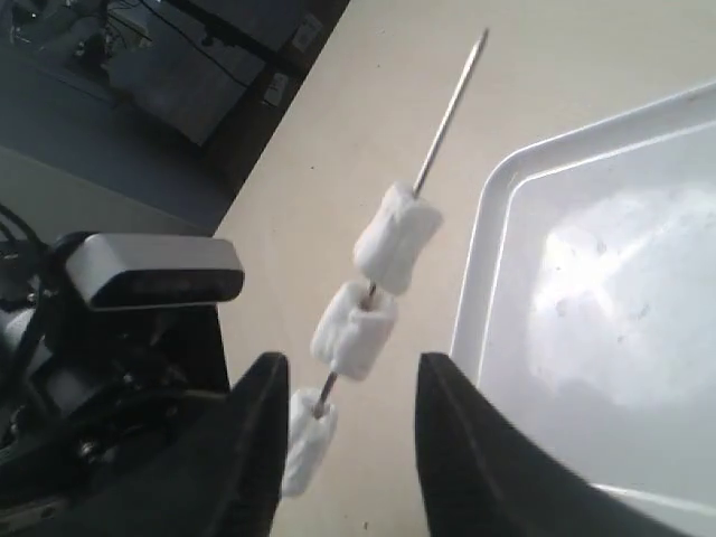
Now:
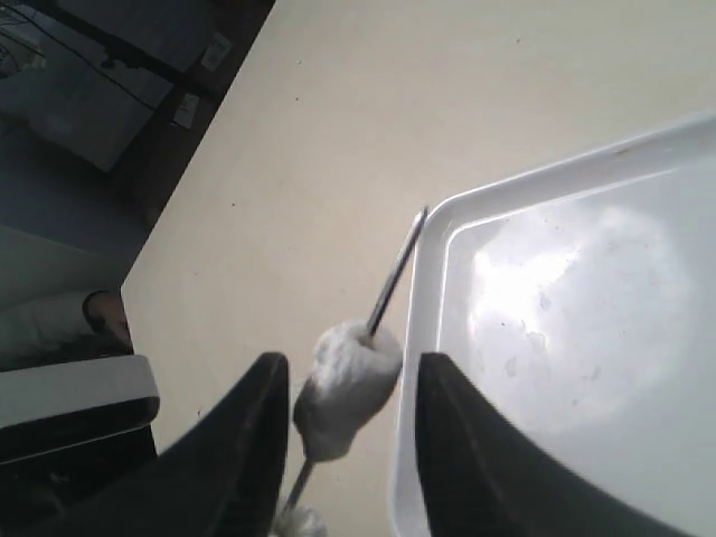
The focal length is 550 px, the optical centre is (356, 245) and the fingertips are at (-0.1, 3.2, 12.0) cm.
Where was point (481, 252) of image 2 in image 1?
[542, 202]
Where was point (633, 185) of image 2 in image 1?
[701, 131]
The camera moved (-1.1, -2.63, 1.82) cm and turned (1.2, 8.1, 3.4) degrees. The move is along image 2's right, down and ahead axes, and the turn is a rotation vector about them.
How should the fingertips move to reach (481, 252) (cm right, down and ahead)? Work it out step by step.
Match in image 1: (542, 202)
Lens distortion: small
Without the rotation = (542, 202) rotated by (-1.2, -8.1, -3.4) degrees = (456, 207)
Parallax in y = 207 − 252 = -45 px
Pixels from centre = 207 − 245 = -38 px
Depth = (focal length × move down − pixels from centre × move ahead) / parallax = (550 × (-2.63) − (-38) × 1.82) / (-45) = (-1446.5 − (-69.16)) / (-45) = -1377.34 / (-45) = 30.6 cm
Right of the camera = (x − centre x) × depth / focal length = (481 − 356) × 30.6 / 550 = 7.0 cm
Down from the camera = (y − centre y) × depth / focal length = (252 − 245) × 30.6 / 550 = 0.4 cm
Offset = (right, down, depth) − fingertips = (7.0, 0.4, 30.6) − (-0.1, 3.2, 12.0) = (7.1, -2.8, 18.6) cm
Between the fingers? no
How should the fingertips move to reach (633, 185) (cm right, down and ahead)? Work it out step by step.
Match in image 1: (701, 131)
Lens distortion: small
Without the rotation = (701, 131) rotated by (-1.2, -8.1, -3.4) degrees = (593, 134)
Parallax in y = 134 − 185 = -51 px
Pixels from centre = 134 − 245 = -111 px
Depth = (focal length × move down − pixels from centre × move ahead) / parallax = (550 × (-2.63) − (-111) × 1.82) / (-51) = (-1446.5 − (-202.02)) / (-51) = -1244.48 / (-51) = 24.4 cm
Right of the camera = (x − centre x) × depth / focal length = (633 − 356) × 24.4 / 550 = 12.3 cm
Down from the camera = (y − centre y) × depth / focal length = (185 − 245) × 24.4 / 550 = -2.7 cm
Offset = (right, down, depth) − fingertips = (12.3, -2.7, 24.4) − (-0.1, 3.2, 12.0) = (12.4, -5.9, 12.4) cm
Between the fingers? no
